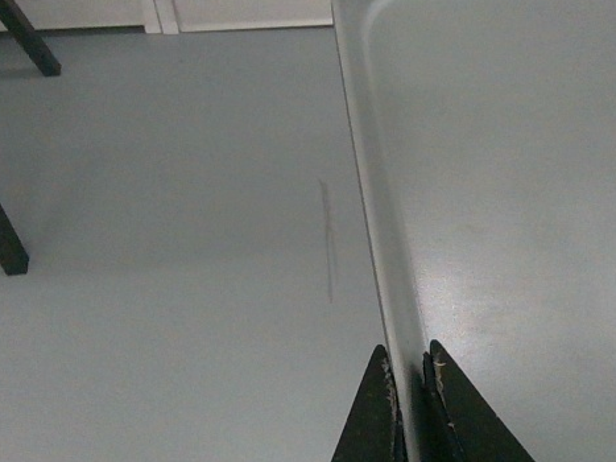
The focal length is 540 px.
So how far away from us is the spot at (567, 370) in this picture? (in millimetres) Roughly is fine. Spell it out.
Ninety-eight millimetres
Say which is nearer to the lens: the spot at (553, 112) or the spot at (453, 425).
The spot at (453, 425)
Can you see whether the spot at (536, 20) or the spot at (366, 164) is farther from the camera?
The spot at (536, 20)
